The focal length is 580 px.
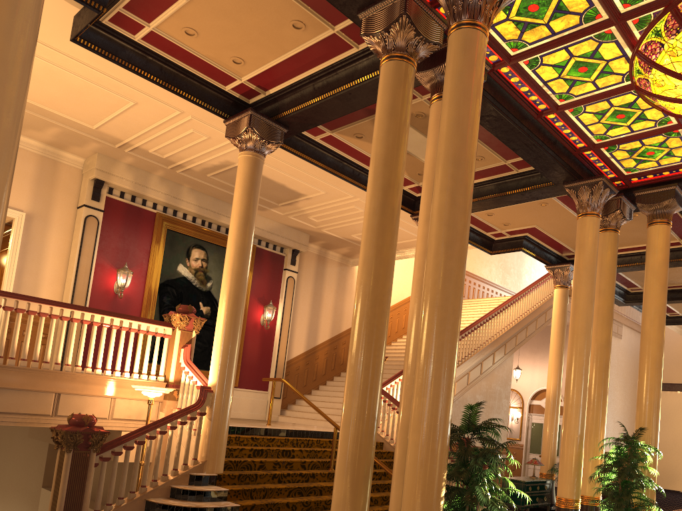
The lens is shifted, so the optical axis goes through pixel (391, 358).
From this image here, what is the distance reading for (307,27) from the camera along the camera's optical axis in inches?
259

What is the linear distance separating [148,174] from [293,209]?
3.05m

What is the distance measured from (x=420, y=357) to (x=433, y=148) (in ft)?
8.64

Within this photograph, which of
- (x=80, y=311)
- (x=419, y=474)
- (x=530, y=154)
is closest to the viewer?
(x=419, y=474)

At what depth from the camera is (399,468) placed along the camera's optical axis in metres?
5.87

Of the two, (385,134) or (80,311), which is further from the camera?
(80,311)

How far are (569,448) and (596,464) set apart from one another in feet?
2.99

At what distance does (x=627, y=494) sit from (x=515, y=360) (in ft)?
45.5

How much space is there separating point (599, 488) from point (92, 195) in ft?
34.5

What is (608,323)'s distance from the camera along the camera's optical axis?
9.61 m

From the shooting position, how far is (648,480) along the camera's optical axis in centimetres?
814

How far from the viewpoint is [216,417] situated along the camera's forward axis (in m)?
7.74

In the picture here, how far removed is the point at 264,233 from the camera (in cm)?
1376

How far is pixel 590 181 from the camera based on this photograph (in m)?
9.06

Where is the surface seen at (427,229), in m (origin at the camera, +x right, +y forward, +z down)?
(0.41, 6.10, -1.36)

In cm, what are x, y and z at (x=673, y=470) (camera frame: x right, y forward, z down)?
(1171, 2349, 456)

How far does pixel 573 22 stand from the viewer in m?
6.09

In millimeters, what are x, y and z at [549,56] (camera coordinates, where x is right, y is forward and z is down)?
(1824, 6672, -3487)

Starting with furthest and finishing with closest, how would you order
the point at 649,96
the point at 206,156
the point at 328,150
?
the point at 206,156 > the point at 328,150 > the point at 649,96

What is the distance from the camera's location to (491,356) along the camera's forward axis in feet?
50.7

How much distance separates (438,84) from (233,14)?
8.10 feet

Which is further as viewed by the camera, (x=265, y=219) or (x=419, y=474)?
(x=265, y=219)

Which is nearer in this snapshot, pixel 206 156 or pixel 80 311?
pixel 80 311
